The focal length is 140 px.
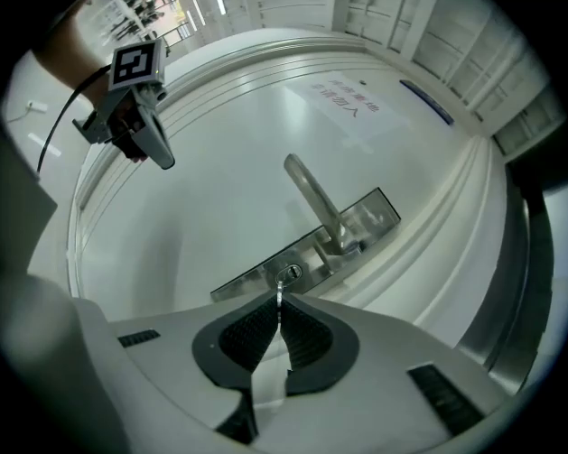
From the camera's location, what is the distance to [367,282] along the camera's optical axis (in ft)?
0.508

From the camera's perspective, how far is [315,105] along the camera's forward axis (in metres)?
0.262

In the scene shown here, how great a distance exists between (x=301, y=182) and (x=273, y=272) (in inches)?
5.05

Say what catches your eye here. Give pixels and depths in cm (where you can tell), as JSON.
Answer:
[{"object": "handle", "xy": [313, 199], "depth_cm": 14.9}, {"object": "plate", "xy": [367, 211], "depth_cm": 19.9}, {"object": "thin silver key", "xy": [280, 286]}]

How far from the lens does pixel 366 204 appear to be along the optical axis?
0.663 feet

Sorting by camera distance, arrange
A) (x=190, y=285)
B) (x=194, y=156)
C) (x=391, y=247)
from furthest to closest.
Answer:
(x=194, y=156)
(x=190, y=285)
(x=391, y=247)

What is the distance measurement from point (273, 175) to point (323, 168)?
0.299ft

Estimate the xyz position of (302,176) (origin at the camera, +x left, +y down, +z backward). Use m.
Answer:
(-0.022, -0.058, -0.151)

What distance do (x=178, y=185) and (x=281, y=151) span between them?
232mm

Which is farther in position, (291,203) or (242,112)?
(242,112)

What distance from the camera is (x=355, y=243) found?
0.138m

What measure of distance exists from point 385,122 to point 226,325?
0.452 metres

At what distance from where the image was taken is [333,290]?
171 mm

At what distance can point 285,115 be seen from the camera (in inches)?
10.28

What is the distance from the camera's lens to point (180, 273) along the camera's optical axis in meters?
0.210

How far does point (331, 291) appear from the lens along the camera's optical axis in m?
0.171

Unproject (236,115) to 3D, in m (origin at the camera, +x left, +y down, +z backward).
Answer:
(0.122, -0.283, -0.277)

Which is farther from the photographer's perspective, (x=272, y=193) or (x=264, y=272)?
(x=272, y=193)
